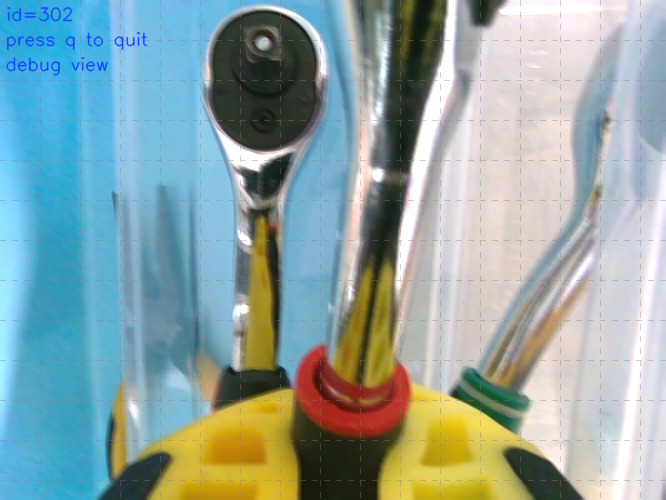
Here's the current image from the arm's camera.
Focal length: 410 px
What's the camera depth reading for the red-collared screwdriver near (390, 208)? 0.051m
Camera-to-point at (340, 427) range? 0.061m
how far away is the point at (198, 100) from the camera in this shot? 0.178m
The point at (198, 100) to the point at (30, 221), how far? 0.087m
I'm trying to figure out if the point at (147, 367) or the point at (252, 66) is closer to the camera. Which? the point at (252, 66)
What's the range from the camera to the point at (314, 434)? 0.063m
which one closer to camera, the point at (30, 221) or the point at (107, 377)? the point at (30, 221)
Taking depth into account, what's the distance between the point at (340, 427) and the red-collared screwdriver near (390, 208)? 0.034m
